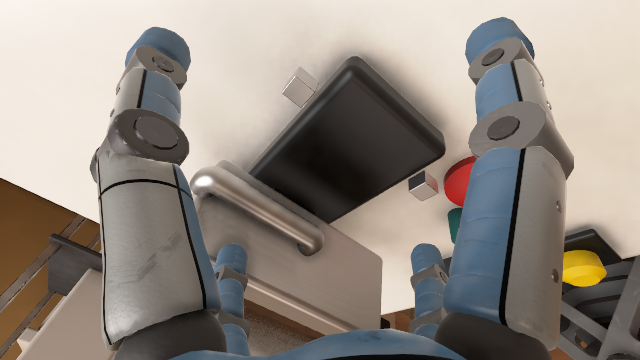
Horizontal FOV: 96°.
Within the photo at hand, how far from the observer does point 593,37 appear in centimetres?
16.8

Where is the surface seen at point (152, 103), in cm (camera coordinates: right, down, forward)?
(-3.8, -1.8, 6.6)

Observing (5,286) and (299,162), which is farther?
(5,286)

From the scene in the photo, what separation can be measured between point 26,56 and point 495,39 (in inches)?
13.92

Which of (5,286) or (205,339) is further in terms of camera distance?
(5,286)

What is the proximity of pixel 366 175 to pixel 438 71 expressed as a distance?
0.301 ft

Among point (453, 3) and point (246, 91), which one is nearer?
point (453, 3)

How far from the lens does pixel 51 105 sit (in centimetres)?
28.7

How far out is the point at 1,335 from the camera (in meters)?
1.467

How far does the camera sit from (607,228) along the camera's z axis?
0.270 metres

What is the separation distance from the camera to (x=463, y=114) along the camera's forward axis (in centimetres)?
21.6

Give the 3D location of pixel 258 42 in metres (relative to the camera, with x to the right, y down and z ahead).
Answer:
(-0.044, -0.097, 0.205)

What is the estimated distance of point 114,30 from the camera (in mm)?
219

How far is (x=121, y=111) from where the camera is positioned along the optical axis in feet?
0.204

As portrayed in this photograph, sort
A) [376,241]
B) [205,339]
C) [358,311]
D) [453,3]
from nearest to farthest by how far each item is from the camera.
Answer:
[205,339] → [453,3] → [358,311] → [376,241]

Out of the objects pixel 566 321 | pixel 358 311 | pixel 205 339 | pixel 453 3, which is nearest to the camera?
pixel 205 339

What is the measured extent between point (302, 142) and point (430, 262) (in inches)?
5.08

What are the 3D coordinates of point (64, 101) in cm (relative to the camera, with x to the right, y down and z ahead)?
(-24.7, -7.6, 28.0)

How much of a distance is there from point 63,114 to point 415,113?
1.114 ft

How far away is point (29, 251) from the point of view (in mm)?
1677

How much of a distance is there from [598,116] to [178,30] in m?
0.301

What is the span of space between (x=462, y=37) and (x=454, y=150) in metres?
0.090

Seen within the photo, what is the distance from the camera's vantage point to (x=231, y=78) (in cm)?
22.9
